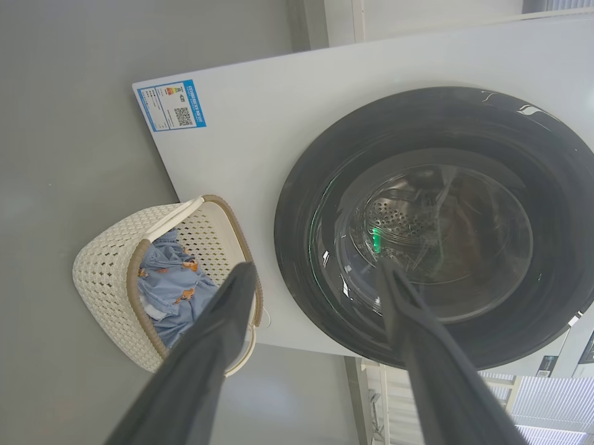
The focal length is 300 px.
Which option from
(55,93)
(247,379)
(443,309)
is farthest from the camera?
(247,379)

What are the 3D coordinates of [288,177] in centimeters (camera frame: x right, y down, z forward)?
(-1.2, -6.2, 42.4)

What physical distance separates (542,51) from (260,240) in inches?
17.96

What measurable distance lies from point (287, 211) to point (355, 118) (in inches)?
6.50

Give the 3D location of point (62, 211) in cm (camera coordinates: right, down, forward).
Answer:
(-28.8, -1.4, 39.4)

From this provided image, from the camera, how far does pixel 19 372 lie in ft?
1.14

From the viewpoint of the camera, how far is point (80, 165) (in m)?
0.41

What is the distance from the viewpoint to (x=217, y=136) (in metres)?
0.45

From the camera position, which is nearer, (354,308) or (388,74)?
(388,74)

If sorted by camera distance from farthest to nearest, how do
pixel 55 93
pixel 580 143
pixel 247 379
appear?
pixel 247 379 → pixel 55 93 → pixel 580 143

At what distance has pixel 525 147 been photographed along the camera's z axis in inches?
12.88

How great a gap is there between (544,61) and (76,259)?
591 millimetres

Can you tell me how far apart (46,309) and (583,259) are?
0.67 m

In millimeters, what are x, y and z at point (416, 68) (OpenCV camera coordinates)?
(133, -173, 329)

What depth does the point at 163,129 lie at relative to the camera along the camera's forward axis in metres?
0.47

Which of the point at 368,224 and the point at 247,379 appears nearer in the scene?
the point at 368,224

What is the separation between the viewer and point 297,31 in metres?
0.80

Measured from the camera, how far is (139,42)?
49.3cm

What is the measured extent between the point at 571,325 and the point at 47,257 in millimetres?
690

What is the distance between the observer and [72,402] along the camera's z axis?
40.1cm

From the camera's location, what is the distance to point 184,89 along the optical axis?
42.9cm

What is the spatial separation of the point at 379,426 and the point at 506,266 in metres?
1.91

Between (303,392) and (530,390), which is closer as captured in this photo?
(303,392)
